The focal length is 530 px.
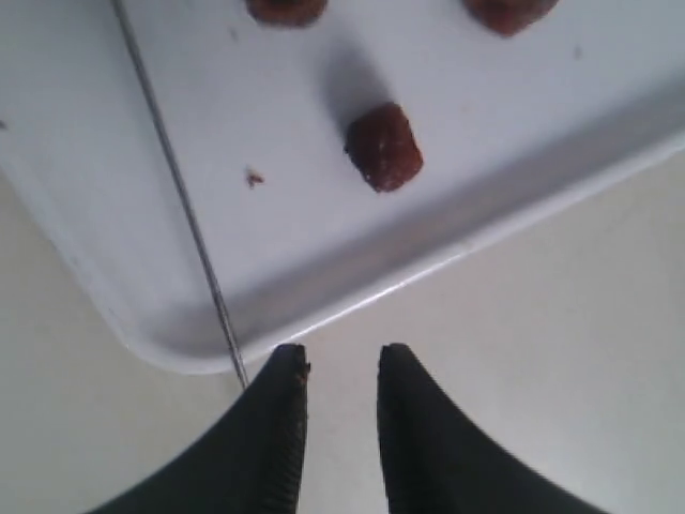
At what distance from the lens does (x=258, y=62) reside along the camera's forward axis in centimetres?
16.1

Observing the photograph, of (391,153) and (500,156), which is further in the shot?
(500,156)

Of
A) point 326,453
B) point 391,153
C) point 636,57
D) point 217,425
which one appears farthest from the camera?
point 326,453

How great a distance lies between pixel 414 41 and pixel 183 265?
4.08 inches

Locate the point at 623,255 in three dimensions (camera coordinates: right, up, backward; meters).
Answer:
(0.106, -0.007, -0.199)

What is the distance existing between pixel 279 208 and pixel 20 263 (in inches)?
3.28

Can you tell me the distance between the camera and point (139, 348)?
0.17 m

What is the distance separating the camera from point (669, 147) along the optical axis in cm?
18.3

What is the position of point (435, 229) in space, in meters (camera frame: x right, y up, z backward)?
(0.033, 0.002, -0.182)

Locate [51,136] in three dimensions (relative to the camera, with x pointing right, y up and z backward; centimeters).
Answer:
(-8.6, 2.9, -15.9)

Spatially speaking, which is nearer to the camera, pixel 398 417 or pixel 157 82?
pixel 398 417

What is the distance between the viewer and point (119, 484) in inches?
7.64

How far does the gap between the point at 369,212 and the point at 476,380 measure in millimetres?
81

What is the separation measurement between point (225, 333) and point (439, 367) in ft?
0.27

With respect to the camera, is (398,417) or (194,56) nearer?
(398,417)

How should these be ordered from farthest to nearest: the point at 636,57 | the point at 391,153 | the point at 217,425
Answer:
the point at 636,57 > the point at 391,153 > the point at 217,425

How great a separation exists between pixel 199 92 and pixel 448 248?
95 millimetres

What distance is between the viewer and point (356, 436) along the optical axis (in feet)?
0.67

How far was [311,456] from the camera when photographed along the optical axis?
203 millimetres

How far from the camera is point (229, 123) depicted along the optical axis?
165mm

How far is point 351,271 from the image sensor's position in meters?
0.18

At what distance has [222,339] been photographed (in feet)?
0.60
